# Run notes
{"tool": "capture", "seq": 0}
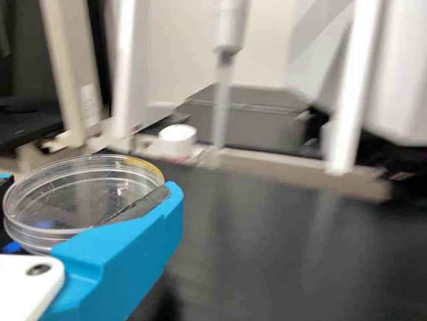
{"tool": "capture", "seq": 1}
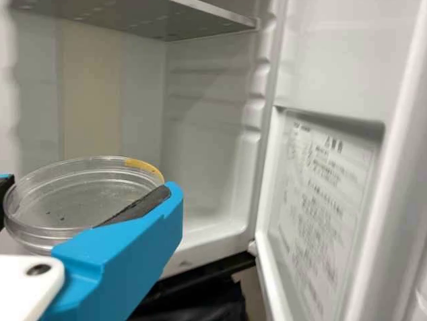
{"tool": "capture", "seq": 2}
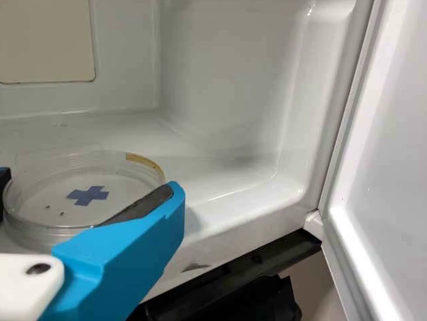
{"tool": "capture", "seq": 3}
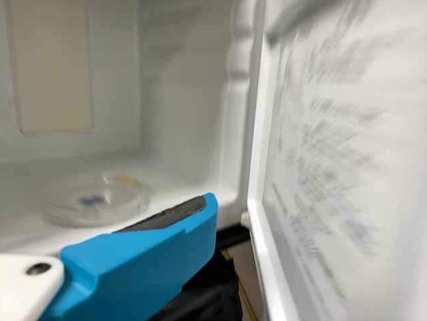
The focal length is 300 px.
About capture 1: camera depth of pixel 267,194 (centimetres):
39.6
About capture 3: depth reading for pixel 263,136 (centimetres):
31.4
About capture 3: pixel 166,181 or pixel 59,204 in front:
pixel 59,204
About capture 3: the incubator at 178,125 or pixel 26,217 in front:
pixel 26,217
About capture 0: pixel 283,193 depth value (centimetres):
28.2
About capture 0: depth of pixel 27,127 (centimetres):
39.8
